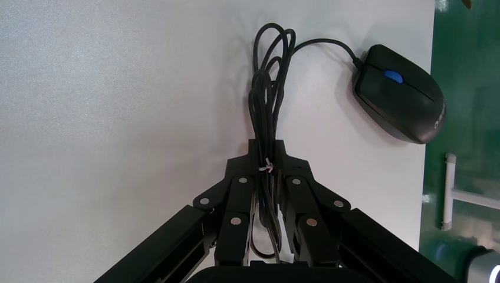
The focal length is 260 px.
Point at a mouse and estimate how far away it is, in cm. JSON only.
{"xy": [401, 94], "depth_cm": 21.6}
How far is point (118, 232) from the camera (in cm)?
16.0
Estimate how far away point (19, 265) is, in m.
0.143
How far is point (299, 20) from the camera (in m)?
0.189
